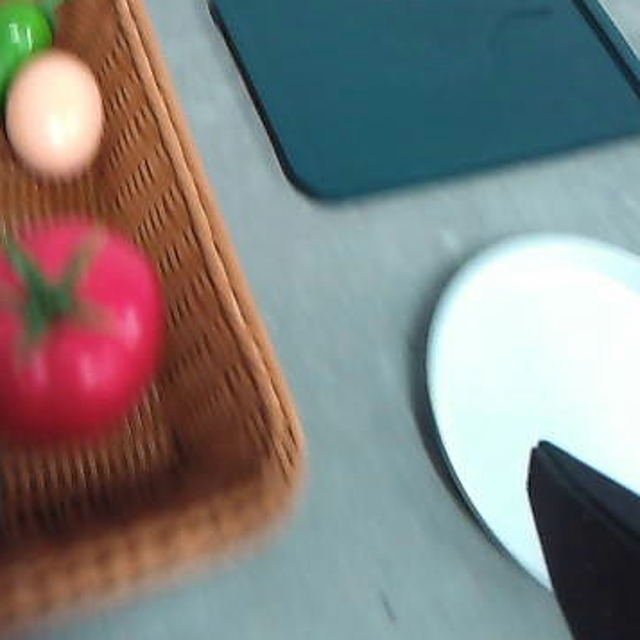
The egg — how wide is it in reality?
It's about 4.2 cm across.

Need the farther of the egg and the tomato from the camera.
The egg, it's more distant.

